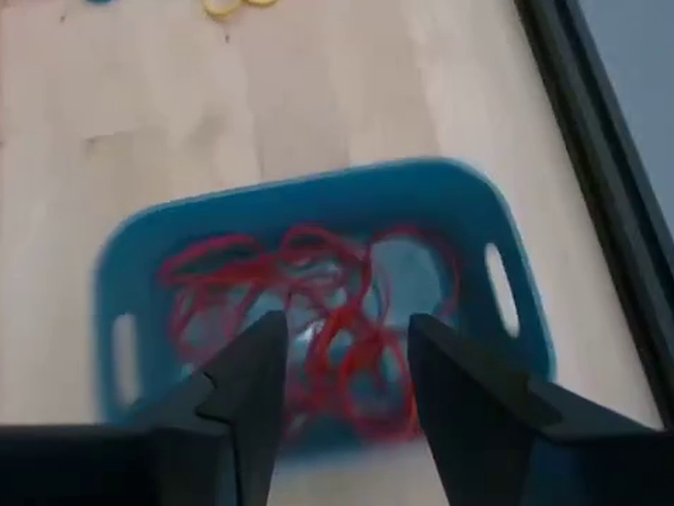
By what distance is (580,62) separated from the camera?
24.4cm

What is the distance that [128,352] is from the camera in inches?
6.88

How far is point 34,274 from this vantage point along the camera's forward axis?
0.720ft

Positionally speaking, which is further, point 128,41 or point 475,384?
point 128,41

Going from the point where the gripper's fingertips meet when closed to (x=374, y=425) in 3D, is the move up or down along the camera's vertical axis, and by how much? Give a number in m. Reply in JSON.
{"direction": "down", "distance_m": 0.053}

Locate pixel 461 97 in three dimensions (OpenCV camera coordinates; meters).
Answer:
(0.067, -0.084, 0.253)

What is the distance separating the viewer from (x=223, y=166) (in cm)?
23.8

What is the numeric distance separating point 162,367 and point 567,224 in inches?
8.06

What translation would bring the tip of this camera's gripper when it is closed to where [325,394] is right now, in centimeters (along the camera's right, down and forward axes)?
(-0.9, 4.3, 9.2)

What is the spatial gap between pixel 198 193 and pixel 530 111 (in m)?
0.182

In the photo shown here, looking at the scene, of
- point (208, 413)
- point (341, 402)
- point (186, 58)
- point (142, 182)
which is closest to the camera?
point (208, 413)

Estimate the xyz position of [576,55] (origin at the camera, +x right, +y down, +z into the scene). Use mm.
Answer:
(124, -103, 246)

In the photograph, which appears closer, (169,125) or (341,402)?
(341,402)

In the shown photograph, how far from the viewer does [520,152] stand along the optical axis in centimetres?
24.4

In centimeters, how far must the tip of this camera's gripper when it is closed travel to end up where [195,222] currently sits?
9.7

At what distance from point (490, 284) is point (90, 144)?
0.216 metres

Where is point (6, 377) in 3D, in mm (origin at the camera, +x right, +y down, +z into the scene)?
(-159, 60, 206)

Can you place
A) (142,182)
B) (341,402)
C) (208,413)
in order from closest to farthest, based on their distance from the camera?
1. (208,413)
2. (341,402)
3. (142,182)

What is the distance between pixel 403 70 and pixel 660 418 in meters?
0.210

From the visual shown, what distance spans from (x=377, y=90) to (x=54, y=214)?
0.608 ft

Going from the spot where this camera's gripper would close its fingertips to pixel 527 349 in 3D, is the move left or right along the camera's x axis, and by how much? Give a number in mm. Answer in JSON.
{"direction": "right", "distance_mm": 65}

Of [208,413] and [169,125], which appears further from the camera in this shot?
[169,125]

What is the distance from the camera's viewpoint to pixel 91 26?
0.855 ft

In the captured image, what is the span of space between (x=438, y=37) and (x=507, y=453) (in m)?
0.251

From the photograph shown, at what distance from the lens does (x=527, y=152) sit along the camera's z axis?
0.244 metres

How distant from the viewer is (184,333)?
0.204 meters

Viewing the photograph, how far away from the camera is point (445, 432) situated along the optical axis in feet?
0.279
